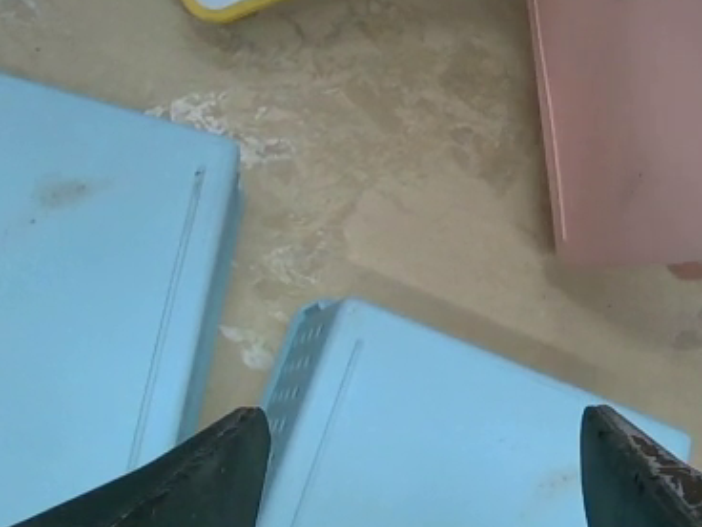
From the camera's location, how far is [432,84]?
44.8 cm

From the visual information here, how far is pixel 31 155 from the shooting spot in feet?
0.989

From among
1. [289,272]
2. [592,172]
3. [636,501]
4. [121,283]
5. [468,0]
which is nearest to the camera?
[636,501]

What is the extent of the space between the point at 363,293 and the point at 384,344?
0.302 feet

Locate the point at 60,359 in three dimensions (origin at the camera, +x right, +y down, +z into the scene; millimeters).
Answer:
(-105, 36, 288)

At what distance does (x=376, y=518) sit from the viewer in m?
0.302

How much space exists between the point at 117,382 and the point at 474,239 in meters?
0.221

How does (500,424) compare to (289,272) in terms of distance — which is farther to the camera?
(289,272)

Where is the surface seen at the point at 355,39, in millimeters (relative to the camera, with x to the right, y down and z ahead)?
(4, -130, 442)

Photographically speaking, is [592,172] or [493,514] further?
[592,172]

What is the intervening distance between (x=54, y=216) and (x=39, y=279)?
0.025 metres

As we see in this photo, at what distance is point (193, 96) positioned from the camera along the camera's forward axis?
0.411 m

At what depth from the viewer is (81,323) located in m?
0.292

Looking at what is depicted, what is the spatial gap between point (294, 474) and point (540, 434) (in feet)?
0.366

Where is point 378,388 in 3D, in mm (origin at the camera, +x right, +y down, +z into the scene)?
(12, 53, 315)

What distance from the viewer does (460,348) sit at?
12.91 inches

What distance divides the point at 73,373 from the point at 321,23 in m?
0.248

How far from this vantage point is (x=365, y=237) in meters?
0.417

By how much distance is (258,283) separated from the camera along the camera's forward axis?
15.65 inches

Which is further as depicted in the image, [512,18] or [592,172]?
[512,18]

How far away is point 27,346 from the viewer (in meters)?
0.287

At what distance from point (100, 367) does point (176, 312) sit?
34mm

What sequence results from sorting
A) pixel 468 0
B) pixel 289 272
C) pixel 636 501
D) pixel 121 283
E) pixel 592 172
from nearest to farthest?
pixel 636 501, pixel 121 283, pixel 592 172, pixel 289 272, pixel 468 0
